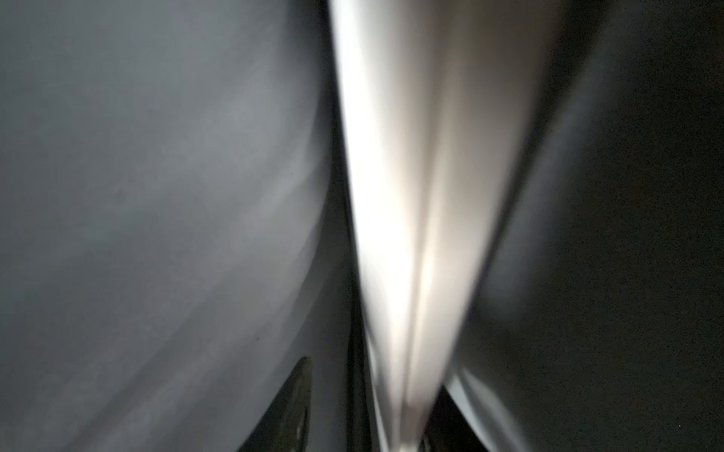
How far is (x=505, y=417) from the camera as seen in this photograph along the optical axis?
82 millimetres

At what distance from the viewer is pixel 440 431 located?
0.210ft

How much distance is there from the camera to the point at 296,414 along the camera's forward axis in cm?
7.1

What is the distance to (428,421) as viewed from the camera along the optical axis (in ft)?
0.229

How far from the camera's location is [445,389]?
75 millimetres

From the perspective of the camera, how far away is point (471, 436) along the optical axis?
6.0cm

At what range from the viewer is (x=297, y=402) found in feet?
0.240

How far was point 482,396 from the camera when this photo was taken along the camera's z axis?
0.089 metres
